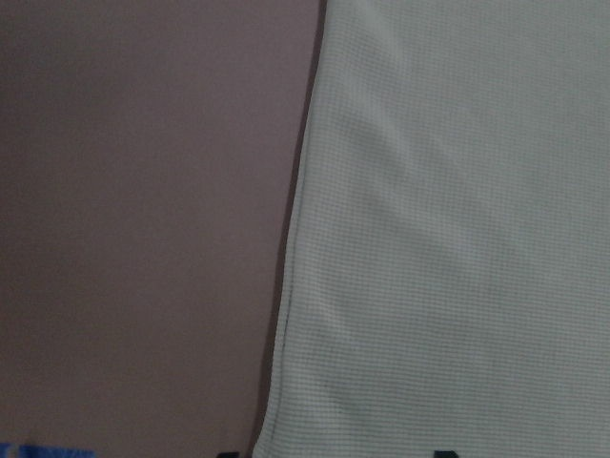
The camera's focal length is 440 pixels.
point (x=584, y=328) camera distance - 7.8 in
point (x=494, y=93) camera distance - 8.0 in
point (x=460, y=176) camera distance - 7.7 in
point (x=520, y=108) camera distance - 8.1 in
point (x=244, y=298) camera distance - 6.9 in
